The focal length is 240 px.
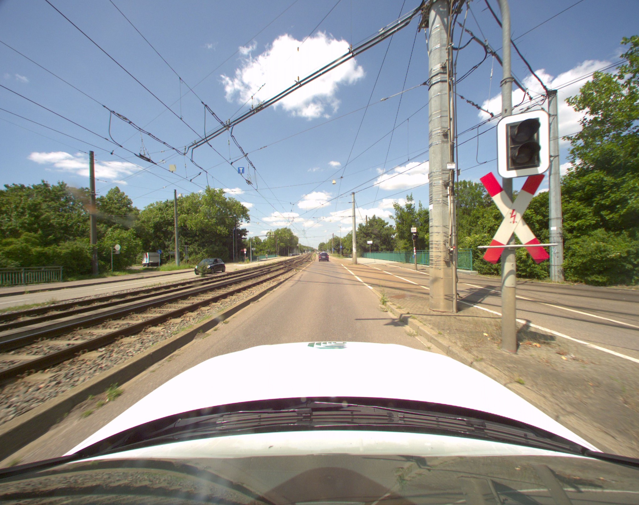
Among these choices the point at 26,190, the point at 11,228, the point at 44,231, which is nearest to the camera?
the point at 11,228

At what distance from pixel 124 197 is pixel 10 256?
20313 mm

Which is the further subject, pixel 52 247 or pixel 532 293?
pixel 52 247

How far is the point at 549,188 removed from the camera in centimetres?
1095

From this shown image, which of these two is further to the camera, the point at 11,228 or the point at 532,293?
the point at 11,228

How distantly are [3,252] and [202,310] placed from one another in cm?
2110

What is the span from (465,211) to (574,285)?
3791 centimetres

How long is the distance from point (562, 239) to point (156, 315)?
52.0ft

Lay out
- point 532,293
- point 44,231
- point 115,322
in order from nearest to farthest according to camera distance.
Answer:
1. point 115,322
2. point 532,293
3. point 44,231

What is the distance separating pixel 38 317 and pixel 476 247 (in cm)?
1894

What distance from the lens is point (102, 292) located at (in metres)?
12.0

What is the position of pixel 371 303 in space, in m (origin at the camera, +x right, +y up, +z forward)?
(1.39, -1.51, 6.99)

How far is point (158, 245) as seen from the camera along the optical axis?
211ft

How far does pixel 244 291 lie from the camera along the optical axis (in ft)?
33.8

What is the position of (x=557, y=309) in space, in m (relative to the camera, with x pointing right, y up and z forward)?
(6.00, -1.47, 6.15)

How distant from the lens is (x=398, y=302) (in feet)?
21.6

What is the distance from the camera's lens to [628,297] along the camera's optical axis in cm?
721

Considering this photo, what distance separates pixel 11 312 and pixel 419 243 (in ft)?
88.1

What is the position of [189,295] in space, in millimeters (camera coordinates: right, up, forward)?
(-5122, -1667, 9134)

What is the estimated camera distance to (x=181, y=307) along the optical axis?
7151 mm

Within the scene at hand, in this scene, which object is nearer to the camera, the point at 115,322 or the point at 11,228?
the point at 115,322

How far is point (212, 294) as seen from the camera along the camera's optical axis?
31.9 feet

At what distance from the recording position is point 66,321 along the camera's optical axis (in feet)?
17.9
